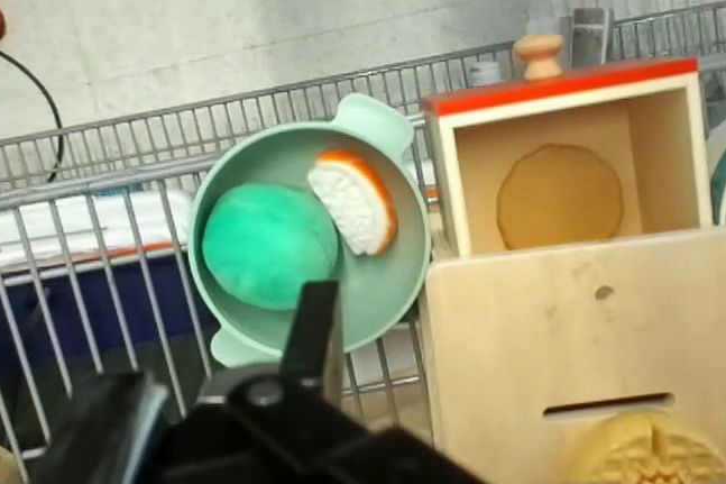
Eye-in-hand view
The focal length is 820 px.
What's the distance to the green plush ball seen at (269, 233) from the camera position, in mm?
Its depth is about 386 millimeters.
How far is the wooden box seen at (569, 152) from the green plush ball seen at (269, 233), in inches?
It comes to 6.3 inches.
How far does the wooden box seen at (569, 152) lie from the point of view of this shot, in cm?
Estimated at 43.0 centimeters.
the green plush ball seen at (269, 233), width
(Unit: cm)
It's about 6.5 centimeters across.
